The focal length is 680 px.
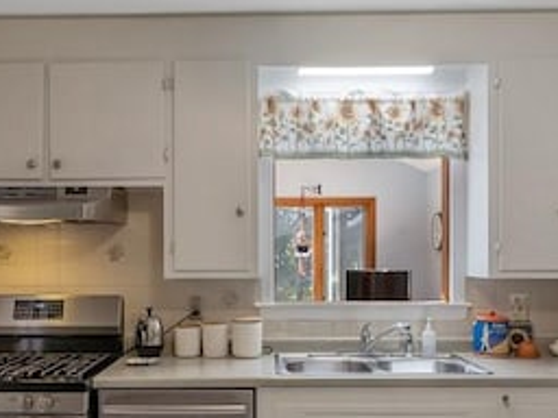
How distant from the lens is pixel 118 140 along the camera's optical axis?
2.98 meters

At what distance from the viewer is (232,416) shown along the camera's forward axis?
249cm

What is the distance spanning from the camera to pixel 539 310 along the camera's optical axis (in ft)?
10.4

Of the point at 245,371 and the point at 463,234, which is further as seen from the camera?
the point at 463,234

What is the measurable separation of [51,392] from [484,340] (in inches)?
73.9

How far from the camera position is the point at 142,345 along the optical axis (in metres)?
2.96

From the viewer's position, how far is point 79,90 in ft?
9.83

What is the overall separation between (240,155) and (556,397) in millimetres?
1585

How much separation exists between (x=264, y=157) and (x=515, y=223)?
1.16 m

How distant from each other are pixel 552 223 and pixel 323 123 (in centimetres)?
111

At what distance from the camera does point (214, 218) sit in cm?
297

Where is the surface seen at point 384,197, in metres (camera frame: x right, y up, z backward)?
(0.52, 0.05, -3.42)

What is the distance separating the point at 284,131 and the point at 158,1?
2.72 ft

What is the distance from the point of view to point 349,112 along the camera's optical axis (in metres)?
3.29

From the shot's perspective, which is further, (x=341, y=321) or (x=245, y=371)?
(x=341, y=321)

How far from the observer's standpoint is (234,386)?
2514mm

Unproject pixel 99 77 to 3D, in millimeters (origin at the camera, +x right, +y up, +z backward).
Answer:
(-790, 568, -3004)

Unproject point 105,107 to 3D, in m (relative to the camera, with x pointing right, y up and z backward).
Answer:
(-0.76, 0.43, -3.00)

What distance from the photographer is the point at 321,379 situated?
2500 millimetres

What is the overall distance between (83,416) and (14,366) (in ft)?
1.48
